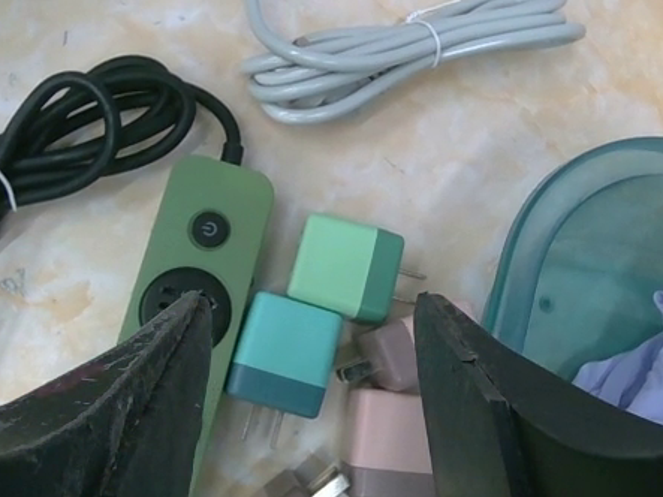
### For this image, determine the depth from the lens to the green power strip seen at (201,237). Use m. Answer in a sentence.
From the lens, the green power strip seen at (201,237) is about 0.271 m away.

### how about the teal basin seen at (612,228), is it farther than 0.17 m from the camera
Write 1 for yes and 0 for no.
1

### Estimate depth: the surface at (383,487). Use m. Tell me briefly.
The surface at (383,487) is at a depth of 0.272 m.

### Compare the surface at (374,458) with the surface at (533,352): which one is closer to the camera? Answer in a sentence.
Of the surface at (374,458) and the surface at (533,352), the lower depth value goes to the surface at (374,458).

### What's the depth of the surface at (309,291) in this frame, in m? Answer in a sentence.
Looking through the camera, the surface at (309,291) is about 0.281 m away.

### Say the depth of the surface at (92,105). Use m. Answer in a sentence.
In this image, the depth of the surface at (92,105) is roughly 0.294 m.

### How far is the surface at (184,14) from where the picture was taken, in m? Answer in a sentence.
From where the picture was taken, the surface at (184,14) is about 0.318 m away.

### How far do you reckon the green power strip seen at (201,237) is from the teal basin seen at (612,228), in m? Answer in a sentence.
distance from the green power strip seen at (201,237) to the teal basin seen at (612,228) is roughly 0.190 m

